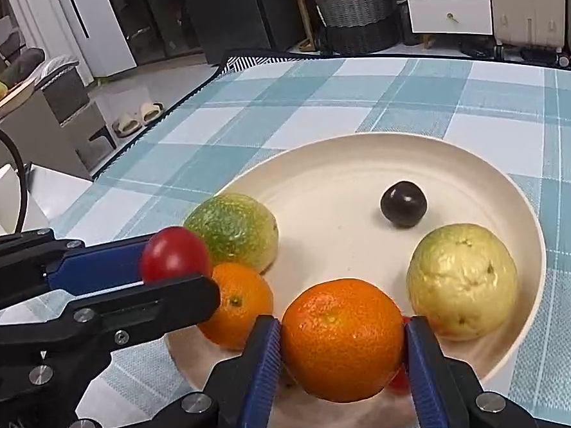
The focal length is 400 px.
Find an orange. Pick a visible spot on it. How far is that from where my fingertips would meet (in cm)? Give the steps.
Where the fingertips would meet: at (344, 340), depth ≈ 12.9 cm
Orange: at (342, 337), depth ≈ 10.9 cm
Ahead = object depth - fingertip depth = 10.9 - 12.9 = -2.0 cm
Right of the fingertips ≈ -0.1 cm
Down from the fingertips ≈ -0.7 cm
Distance = sqrt(ahead^2 + right^2 + down^2) = sqrt((-2.0)^2 + (-0.1)^2 + (-0.7)^2) = 2.1 cm
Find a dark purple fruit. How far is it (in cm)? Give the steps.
Location: (403, 204)
Opposite edges: (388, 189), (420, 220)
Size in the image = sqrt((420 - 388)^2 + (220 - 189)^2) = 45 px
True size ≈ 2.5 cm
Depth = focal length * true size / size in the image = 400 * 2.5 / 45 = 22.2 cm
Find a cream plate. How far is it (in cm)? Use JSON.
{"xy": [321, 189], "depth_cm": 27.1}
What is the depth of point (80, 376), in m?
0.095
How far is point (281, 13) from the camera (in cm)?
175.6
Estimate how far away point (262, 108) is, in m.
0.406
